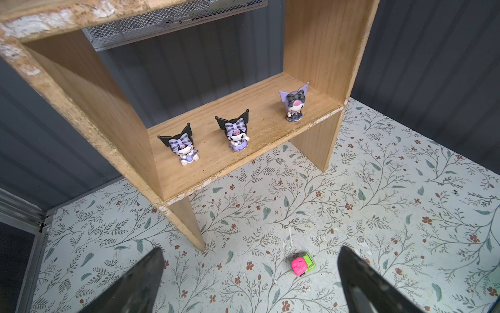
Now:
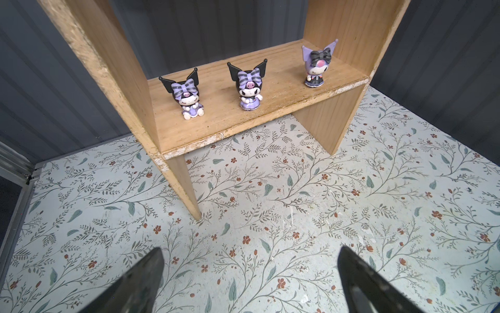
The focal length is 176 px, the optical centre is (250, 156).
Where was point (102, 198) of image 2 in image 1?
[112, 239]
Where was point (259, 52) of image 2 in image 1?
[245, 90]
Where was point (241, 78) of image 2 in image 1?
[228, 128]
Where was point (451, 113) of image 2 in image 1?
[431, 119]
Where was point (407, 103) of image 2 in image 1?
[390, 112]
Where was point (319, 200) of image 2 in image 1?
[315, 218]
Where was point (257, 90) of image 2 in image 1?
[243, 135]
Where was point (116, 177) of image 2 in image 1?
[123, 216]
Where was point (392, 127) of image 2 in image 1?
[378, 138]
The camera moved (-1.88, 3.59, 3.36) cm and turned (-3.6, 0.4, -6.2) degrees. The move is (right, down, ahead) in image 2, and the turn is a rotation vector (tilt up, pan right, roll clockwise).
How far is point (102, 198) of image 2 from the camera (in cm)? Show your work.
Same point in image 1: (112, 239)
Lens distortion: small, but non-square pixels can throw off triangulation
Depth ≈ 43.6 cm
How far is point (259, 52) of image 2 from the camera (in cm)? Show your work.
Same point in image 1: (245, 90)
Lens distortion: small, but non-square pixels can throw off triangulation
Depth ≈ 39.6 cm
